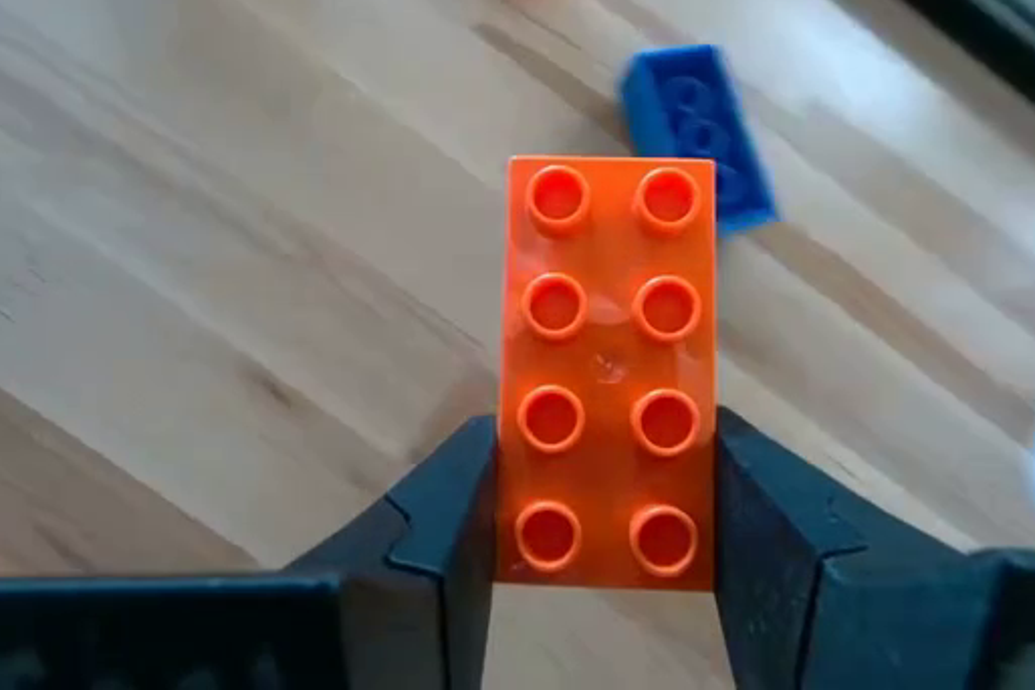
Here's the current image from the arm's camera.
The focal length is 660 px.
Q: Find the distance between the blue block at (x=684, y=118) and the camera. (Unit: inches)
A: The camera is 8.8 in from the blue block at (x=684, y=118).
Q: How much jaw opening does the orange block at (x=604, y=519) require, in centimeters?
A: About 2.9 cm.
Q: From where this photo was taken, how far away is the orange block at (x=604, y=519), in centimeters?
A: That's 8.8 cm.
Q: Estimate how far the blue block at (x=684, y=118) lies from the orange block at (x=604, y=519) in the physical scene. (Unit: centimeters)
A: 17.2 cm
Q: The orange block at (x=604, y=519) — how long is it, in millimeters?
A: Maybe 59 mm.
